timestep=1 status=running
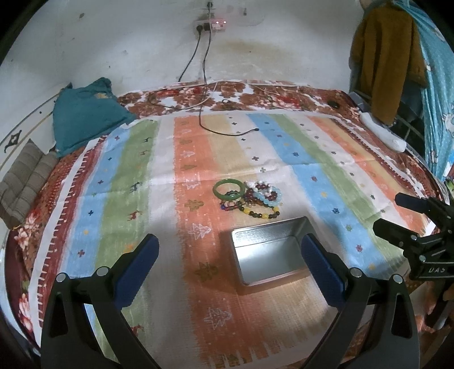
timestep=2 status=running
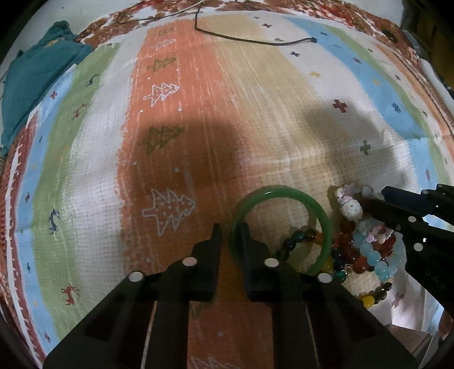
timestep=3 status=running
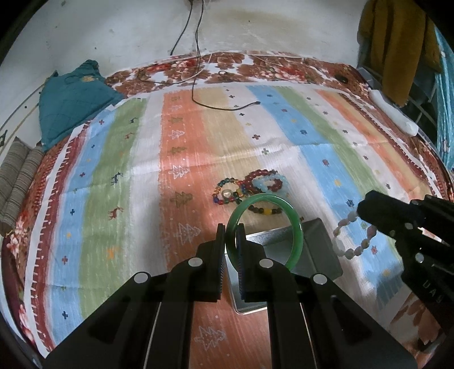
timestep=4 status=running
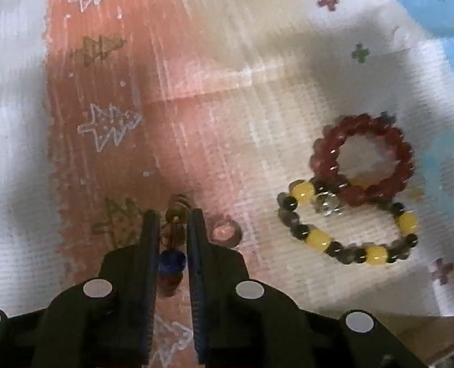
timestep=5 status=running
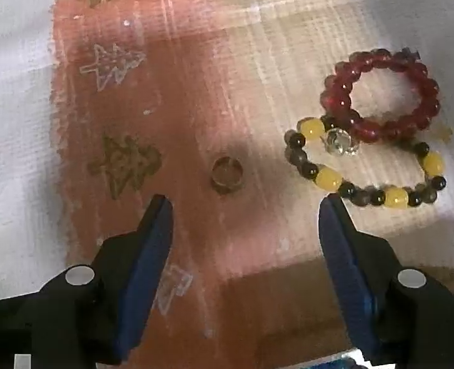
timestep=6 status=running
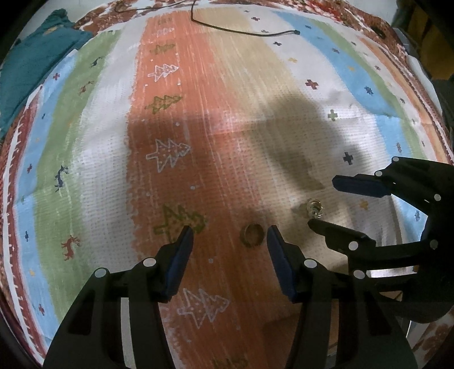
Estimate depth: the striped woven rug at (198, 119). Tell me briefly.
16.2 centimetres or so.
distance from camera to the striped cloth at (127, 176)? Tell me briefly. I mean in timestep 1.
Looks like 41.7 centimetres.
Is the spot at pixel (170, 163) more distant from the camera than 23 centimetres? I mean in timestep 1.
yes
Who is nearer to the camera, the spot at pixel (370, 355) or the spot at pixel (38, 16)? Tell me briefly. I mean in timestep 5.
The spot at pixel (370, 355) sits closer.
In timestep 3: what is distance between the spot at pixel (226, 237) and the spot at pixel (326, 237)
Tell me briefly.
Roughly 16.2 centimetres.
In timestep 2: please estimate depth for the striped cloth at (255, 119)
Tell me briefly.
Close to 14.6 centimetres.
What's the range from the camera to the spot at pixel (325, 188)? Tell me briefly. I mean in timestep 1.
Its depth is about 43.3 centimetres.
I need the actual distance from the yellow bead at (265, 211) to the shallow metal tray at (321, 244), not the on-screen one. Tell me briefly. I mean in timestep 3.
Approximately 11.5 centimetres.
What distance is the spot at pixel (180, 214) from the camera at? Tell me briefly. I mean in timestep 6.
I'd estimate 13.7 centimetres.
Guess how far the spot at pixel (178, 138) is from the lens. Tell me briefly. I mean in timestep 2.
I'd say 13.9 centimetres.
